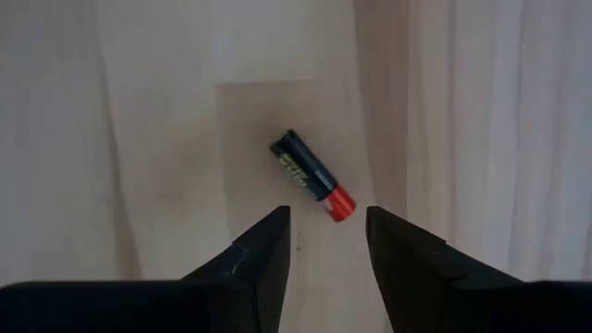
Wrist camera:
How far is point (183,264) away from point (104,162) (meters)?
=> 0.059m
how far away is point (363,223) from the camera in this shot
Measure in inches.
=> 6.1in
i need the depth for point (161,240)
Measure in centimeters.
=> 14.2cm
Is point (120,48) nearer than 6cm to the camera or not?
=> no
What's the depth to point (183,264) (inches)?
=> 5.7in
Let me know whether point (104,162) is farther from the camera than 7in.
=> no
